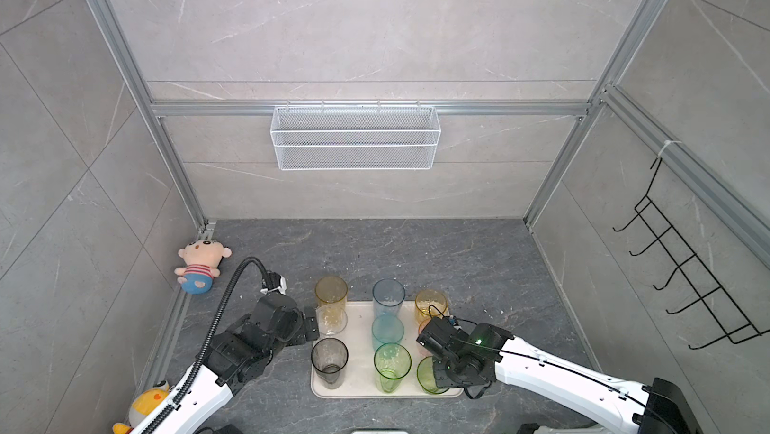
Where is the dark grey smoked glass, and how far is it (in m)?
(334, 352), 0.767 m
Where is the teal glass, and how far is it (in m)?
(385, 329), 0.963 m
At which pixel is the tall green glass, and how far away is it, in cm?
(388, 364), 76.2 cm
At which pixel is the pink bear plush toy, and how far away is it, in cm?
(202, 258), 103.8 cm
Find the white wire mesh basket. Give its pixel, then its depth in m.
(406, 141), 0.905 m
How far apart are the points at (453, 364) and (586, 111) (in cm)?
80.8
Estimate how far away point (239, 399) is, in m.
0.847
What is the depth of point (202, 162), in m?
1.092
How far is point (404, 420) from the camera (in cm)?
81.5
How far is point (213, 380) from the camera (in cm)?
48.2
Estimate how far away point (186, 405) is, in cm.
45.9
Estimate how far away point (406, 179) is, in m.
1.142
